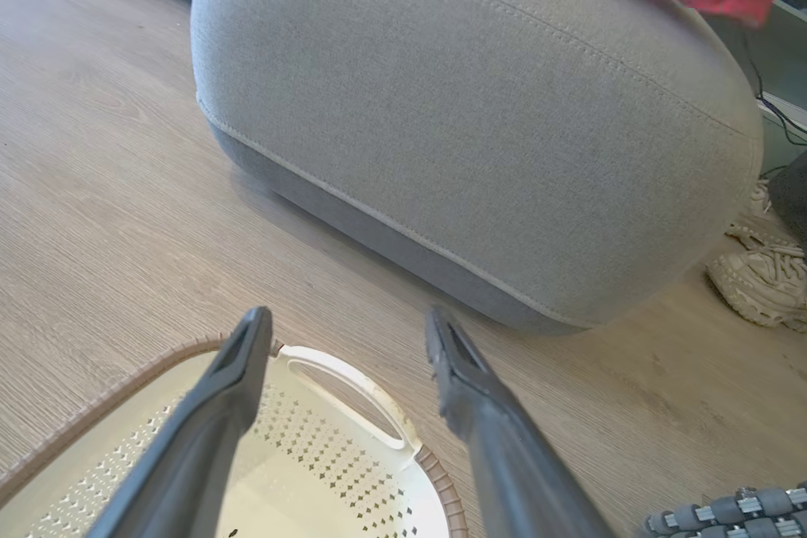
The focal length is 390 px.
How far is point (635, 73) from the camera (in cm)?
28.3
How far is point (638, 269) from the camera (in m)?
0.354
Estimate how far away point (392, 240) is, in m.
0.465
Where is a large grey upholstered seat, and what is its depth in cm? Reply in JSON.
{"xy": [520, 139], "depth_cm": 32.4}
